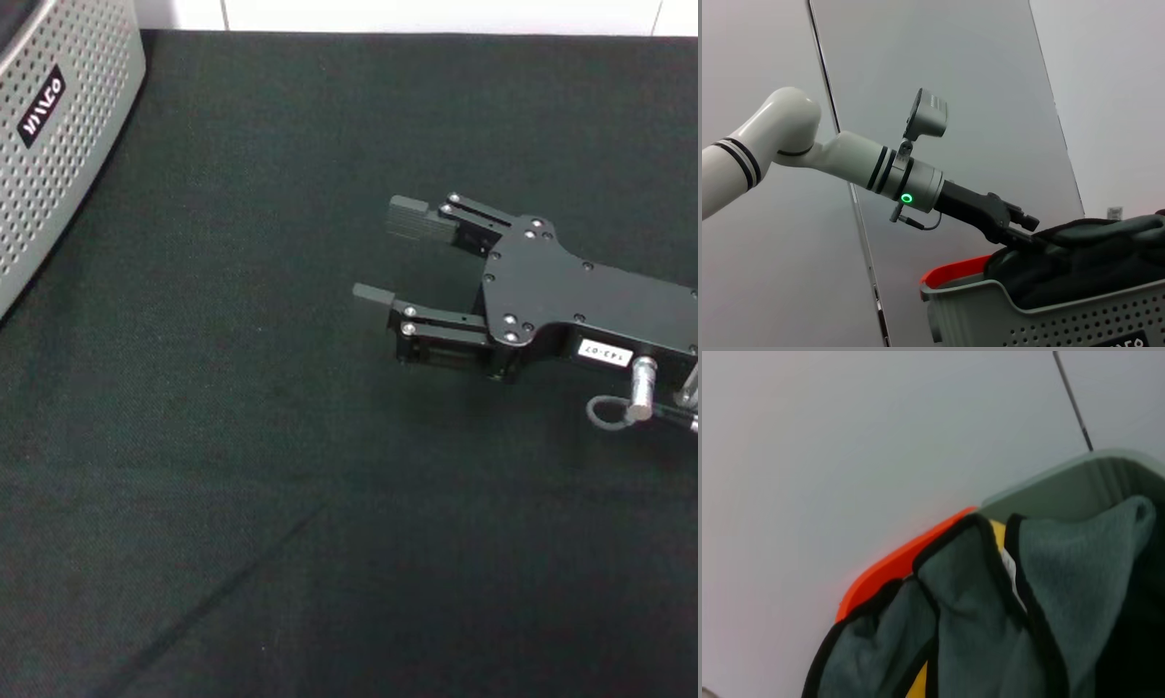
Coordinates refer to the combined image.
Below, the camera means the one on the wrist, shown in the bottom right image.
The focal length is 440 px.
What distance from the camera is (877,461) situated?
375 mm

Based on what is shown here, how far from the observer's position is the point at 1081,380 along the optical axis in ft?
1.301

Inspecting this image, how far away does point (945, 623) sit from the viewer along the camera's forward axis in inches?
12.11

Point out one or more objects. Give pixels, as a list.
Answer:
- towel (991,639)

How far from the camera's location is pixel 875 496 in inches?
14.92
